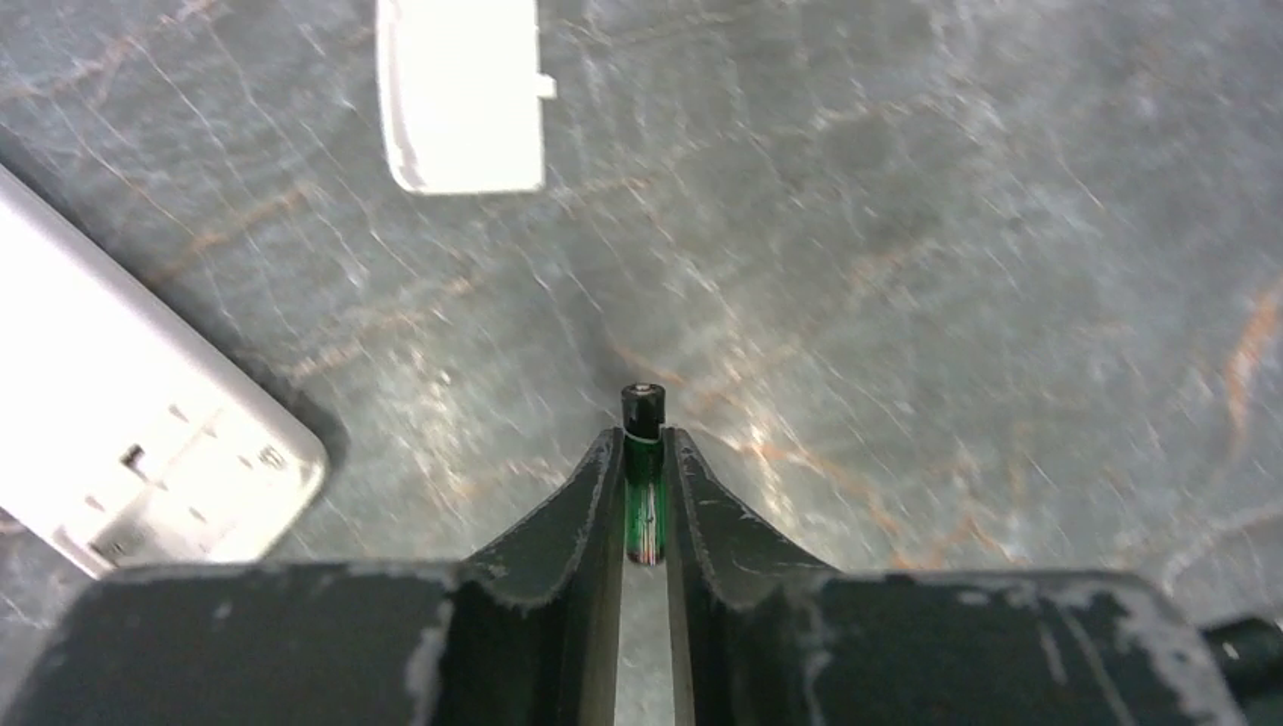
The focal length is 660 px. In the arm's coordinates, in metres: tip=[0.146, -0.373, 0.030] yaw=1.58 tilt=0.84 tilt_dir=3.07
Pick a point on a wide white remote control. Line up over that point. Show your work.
Wide white remote control: pixel (135, 439)
Spot straight below the gripper: (637, 433)
Offset right in the picture: about -0.113 m
Offset up in the picture: about 0.003 m
Picture right, in the arm's axes = (cos(yaw), sin(yaw)) = (cos(1.58), sin(1.58)) = (-0.009, 1.000)
Picture up, in the arm's axes = (-sin(yaw), cos(yaw)) = (-1.000, -0.009)
Move = offset right * picture right + offset up * picture up = -0.113 * (-0.009, 1.000) + 0.003 * (-1.000, -0.009) = (-0.002, -0.113) m
Goal = tip + move = (0.146, -0.373) + (-0.002, -0.113) = (0.144, -0.486) m
Length of the move = sqrt((-0.002)^2 + (-0.113)^2) = 0.113 m
Lined up before moving (within 0.02 m)? 0.113 >= 0.02, so no
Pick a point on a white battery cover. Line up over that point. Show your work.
White battery cover: pixel (460, 99)
Spot straight below the gripper: (637, 433)
Offset right in the picture: about -0.042 m
Offset up in the picture: about 0.082 m
Picture right, in the arm's axes = (cos(yaw), sin(yaw)) = (cos(1.58), sin(1.58)) = (-0.009, 1.000)
Picture up, in the arm's axes = (-sin(yaw), cos(yaw)) = (-1.000, -0.009)
Move = offset right * picture right + offset up * picture up = -0.042 * (-0.009, 1.000) + 0.082 * (-1.000, -0.009) = (-0.082, -0.043) m
Goal = tip + move = (0.146, -0.373) + (-0.082, -0.043) = (0.064, -0.416) m
Length of the move = sqrt((-0.082)^2 + (-0.043)^2) = 0.093 m
Lined up before moving (within 0.02 m)? 0.093 >= 0.02, so no
